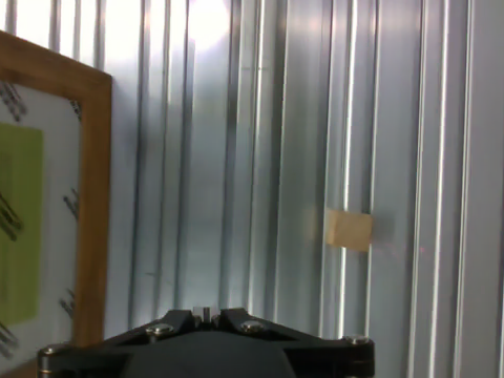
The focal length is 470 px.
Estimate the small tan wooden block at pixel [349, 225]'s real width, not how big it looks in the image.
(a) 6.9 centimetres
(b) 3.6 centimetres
b
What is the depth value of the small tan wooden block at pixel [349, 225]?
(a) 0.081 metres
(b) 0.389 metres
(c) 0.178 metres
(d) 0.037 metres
b
